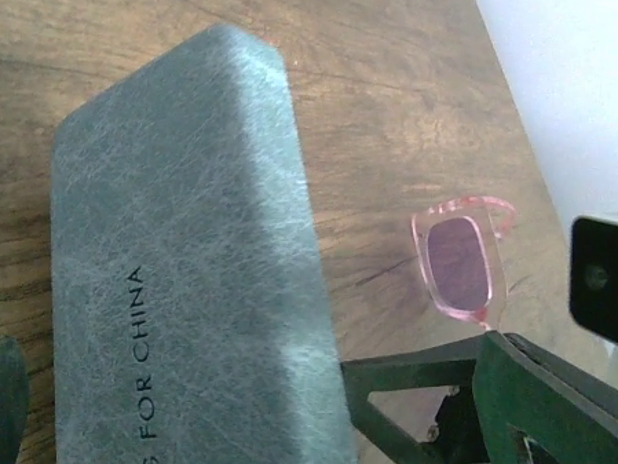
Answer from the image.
Which way is the sunglasses @ [463, 263], left or right of the gripper jaws?
Options: left | right
right
How far forward until the jaws are level with the sunglasses @ [463, 263]?
Options: 17.5 centimeters | 8.6 centimeters | 35.6 centimeters
17.5 centimeters
